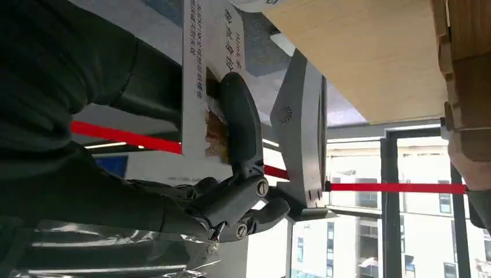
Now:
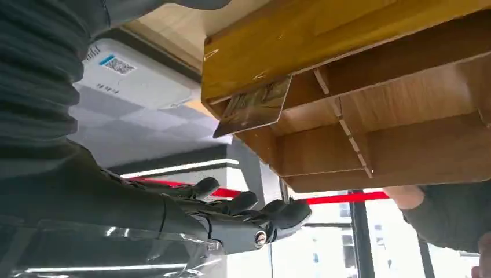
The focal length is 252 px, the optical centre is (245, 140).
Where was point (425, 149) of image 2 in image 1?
out of view
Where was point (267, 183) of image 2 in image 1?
[306, 162]
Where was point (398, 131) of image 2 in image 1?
out of view
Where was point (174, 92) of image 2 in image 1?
out of view
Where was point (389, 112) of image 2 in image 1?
out of view
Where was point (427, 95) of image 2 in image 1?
out of view
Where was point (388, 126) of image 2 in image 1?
out of view
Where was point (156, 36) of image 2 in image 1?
out of view
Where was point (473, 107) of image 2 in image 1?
out of view
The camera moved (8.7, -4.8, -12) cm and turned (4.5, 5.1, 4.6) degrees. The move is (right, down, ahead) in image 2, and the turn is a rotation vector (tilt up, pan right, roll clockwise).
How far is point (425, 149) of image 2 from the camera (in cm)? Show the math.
Same point in image 1: out of view, so can't triangulate
Depth by eye ~ 24.0 cm
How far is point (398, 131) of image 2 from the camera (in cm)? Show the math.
Same point in image 1: out of view, so can't triangulate
Depth by eye ~ 25.7 cm
